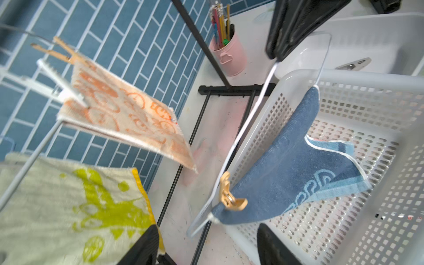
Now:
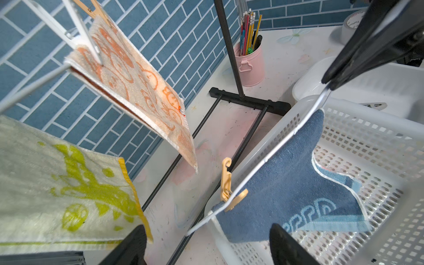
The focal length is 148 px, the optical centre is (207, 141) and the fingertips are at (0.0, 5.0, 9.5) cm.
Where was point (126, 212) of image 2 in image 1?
[140, 226]
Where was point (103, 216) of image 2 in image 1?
[118, 239]
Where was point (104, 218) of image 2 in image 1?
[119, 240]
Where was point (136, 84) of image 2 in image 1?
[123, 112]
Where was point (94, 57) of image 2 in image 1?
[80, 104]
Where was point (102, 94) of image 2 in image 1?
[93, 133]
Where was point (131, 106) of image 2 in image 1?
[121, 135]
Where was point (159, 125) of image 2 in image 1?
[150, 142]
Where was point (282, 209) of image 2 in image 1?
[286, 190]
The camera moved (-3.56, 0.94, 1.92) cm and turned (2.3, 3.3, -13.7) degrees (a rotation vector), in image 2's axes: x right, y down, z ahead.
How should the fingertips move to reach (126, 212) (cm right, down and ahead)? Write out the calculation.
Same point in image 1: (140, 226)
Lens distortion: small, but non-square pixels can throw off triangulation
Estimated depth ≈ 26.8 cm
Right of the camera ≈ -14.5 cm
Down from the camera ≈ 11.9 cm
From the fingertips = (right, down, depth) - fingertips = (-14.5, 11.9, 26.8) - (0.0, 5.0, 9.5) = (-14.5, 6.9, 17.3) cm
Between the fingers? no
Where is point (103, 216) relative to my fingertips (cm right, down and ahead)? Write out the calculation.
Same point in image 1: (118, 239)
Lens distortion: small, but non-square pixels can throw off triangulation
Estimated depth ≈ 22.7 cm
Right of the camera ≈ -16.0 cm
Down from the camera ≈ 10.7 cm
From the fingertips = (right, down, depth) - fingertips = (-16.0, 10.7, 22.7) - (0.0, 5.0, 9.5) = (-16.0, 5.7, 13.2) cm
Between the fingers? no
